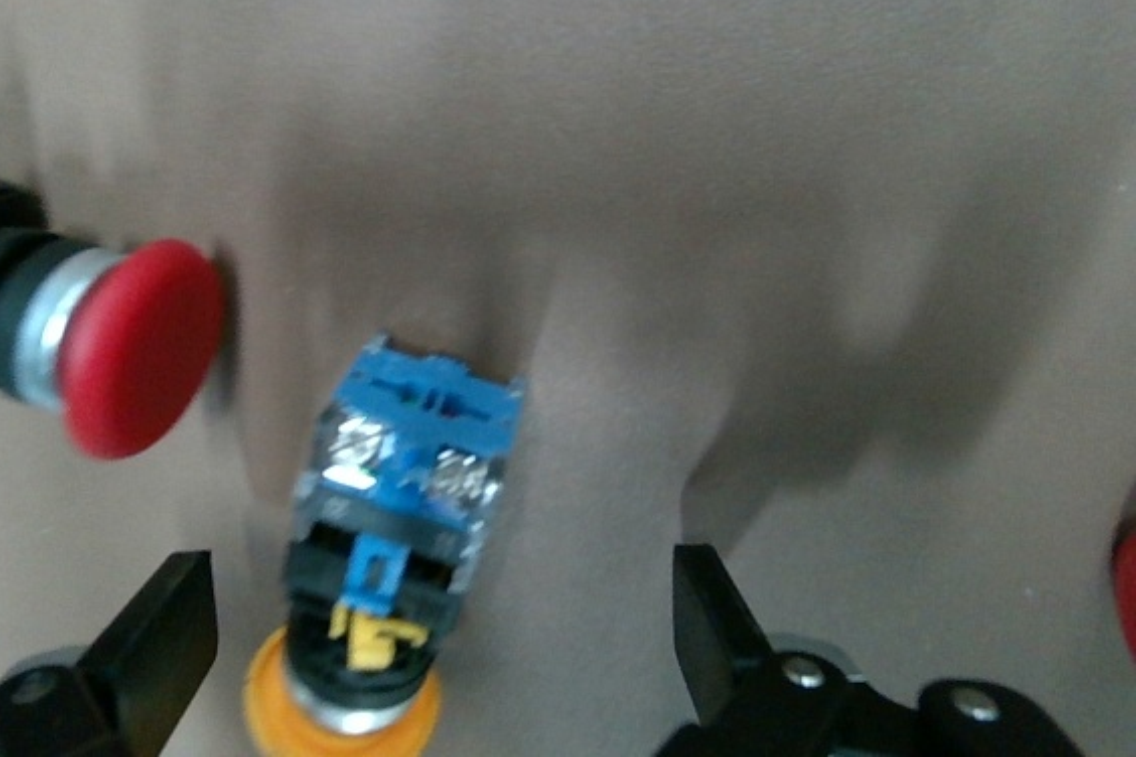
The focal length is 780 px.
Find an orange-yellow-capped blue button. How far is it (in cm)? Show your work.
Position in the image: (393, 536)
Edges: (292, 536), (468, 587)
Apparent span = sqrt((468 - 292)^2 + (587 - 536)^2) = 183 px
Real span ≈ 2.9 cm
Depth = focal length * real span / apparent span = 780 * 2.9 / 183 = 12.4 cm
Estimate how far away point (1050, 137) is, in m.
0.116
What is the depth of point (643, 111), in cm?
12.4
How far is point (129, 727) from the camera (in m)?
0.113
